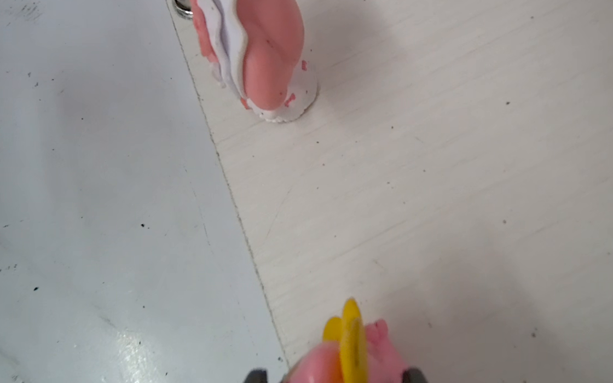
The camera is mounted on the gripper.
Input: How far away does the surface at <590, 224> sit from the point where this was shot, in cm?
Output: 12.9
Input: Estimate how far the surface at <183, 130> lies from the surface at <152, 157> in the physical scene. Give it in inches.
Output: 1.0
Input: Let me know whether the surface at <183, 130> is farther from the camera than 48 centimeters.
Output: Nope.
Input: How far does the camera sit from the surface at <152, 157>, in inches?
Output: 10.2
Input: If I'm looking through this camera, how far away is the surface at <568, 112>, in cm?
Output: 14.3
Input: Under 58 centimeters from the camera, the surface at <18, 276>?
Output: Yep.
